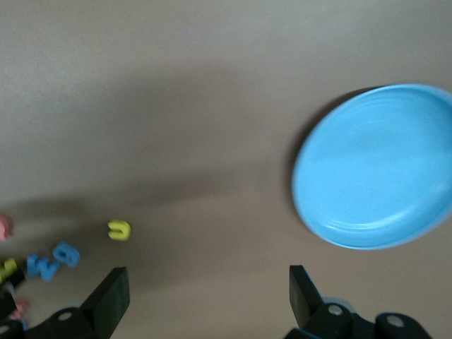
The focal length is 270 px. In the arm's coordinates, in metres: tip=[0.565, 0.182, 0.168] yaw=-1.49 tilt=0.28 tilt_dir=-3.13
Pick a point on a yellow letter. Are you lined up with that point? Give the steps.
Yellow letter: pixel (119, 229)
Where the gripper would land: (219, 166)
Offset right in the picture ~ -0.132 m
Offset up in the picture ~ -0.089 m
Picture right, in the arm's axes = (cos(yaw), sin(yaw)) = (cos(-1.49), sin(-1.49)) = (0.081, -0.997)
Picture up, in the arm's axes = (-sin(yaw), cos(yaw)) = (0.997, 0.081)
Move = offset right * picture right + offset up * picture up = -0.132 * (0.081, -0.997) + (-0.089) * (0.997, 0.081) = (-0.099, 0.124) m
New position = tip + move = (0.565, 0.182) + (-0.099, 0.124) = (0.466, 0.306) m
Distance to move = sqrt((-0.099)**2 + 0.124**2) = 0.159 m
Lined up (within 0.02 m)? 0.159 >= 0.02, so no
